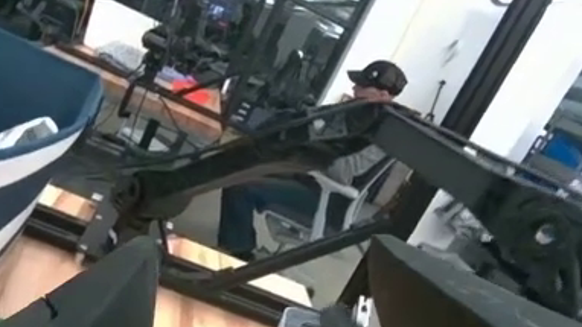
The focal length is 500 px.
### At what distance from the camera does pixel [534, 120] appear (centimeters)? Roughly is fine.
453 cm.

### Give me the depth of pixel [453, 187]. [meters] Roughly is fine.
0.42 m.

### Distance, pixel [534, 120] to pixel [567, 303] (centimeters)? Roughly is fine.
460 cm.

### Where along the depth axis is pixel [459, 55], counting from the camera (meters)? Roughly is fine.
5.01 m.

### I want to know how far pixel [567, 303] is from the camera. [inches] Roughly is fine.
14 in.

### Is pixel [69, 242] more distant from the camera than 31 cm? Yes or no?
Yes.

